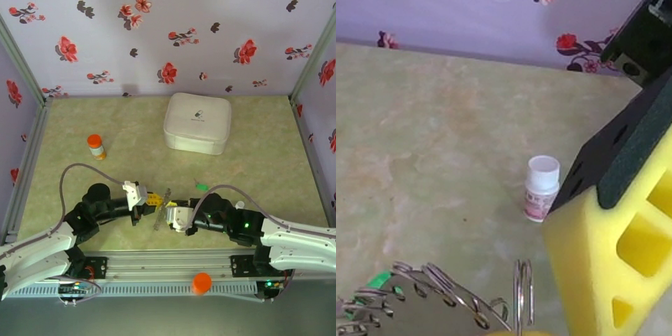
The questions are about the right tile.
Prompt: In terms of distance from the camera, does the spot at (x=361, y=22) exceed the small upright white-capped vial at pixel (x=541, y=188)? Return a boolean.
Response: true

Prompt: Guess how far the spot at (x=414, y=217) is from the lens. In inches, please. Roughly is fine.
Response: 16 inches

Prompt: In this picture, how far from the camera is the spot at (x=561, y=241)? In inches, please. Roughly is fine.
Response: 4 inches

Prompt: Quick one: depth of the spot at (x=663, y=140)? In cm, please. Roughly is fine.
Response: 10 centimeters

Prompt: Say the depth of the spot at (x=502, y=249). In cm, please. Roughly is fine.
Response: 38 centimeters

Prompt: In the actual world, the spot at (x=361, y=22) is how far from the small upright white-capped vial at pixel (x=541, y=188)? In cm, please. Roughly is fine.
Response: 53 centimeters

